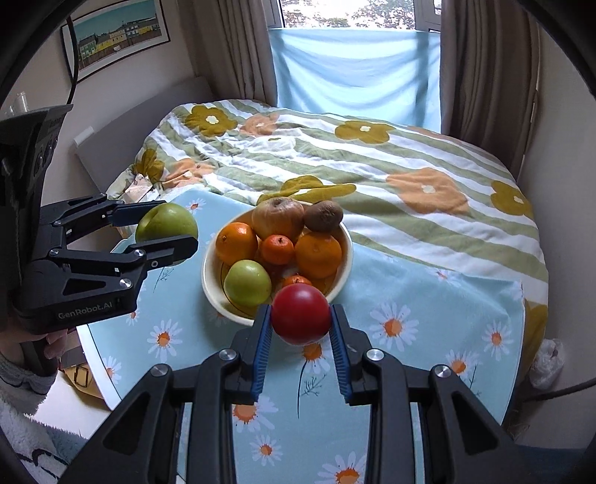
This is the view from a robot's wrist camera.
Depth comparison between the white bowl and the red apple at (301, 311): which is farther?
Answer: The white bowl.
Judging by the image, how wide do you think the red apple at (301, 311) is? Roughly is fine.
Answer: 3 cm.
Where along the depth axis is the kiwi, counting from the camera? Roughly is fine.
Answer: 26 cm.
How far should the jaws open to grab the kiwi? Roughly is fine.
Answer: 5 cm.
